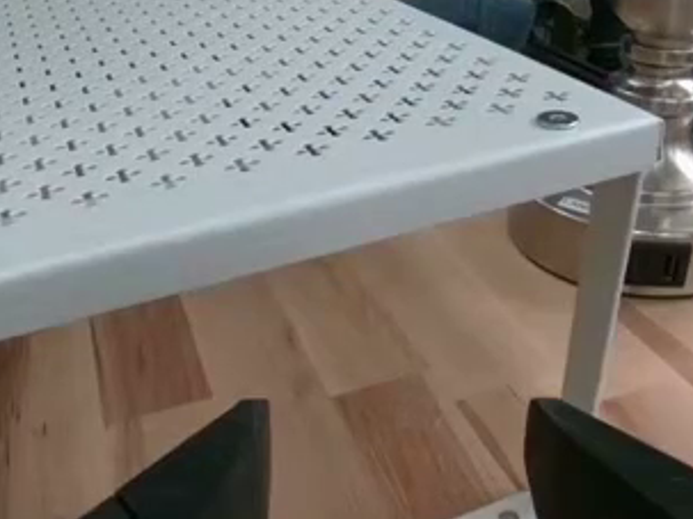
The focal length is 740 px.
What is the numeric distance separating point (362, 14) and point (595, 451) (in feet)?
0.675

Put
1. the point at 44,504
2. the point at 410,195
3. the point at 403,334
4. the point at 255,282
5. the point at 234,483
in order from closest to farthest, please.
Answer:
the point at 234,483 < the point at 410,195 < the point at 44,504 < the point at 403,334 < the point at 255,282

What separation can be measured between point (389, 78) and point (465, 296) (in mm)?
173

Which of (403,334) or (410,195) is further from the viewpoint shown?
(403,334)

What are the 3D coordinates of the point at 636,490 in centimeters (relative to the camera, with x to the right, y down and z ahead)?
(2.9, 2.3, 7.3)

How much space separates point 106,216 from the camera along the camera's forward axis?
0.461ft

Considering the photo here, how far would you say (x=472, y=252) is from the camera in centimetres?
38.8

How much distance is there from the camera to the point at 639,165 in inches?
6.82

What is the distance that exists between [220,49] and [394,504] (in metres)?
0.160

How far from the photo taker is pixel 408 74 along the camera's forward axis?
203mm

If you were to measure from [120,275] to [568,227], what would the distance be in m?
0.262

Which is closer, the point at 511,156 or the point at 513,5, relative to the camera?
the point at 511,156

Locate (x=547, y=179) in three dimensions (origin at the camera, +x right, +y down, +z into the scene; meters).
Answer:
(0.044, -0.017, 0.163)

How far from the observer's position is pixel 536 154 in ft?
0.526

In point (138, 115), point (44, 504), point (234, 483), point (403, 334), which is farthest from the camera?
point (403, 334)

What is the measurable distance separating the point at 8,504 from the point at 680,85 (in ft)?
1.065

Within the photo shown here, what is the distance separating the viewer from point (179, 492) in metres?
0.072

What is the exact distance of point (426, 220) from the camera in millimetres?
155

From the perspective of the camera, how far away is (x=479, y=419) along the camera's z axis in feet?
0.924

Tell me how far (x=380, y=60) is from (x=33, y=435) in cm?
19.5

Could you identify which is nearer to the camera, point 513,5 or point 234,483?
point 234,483

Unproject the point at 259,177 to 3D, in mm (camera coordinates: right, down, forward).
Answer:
(-18, -17, 152)

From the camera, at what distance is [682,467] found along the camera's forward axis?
3.10 inches
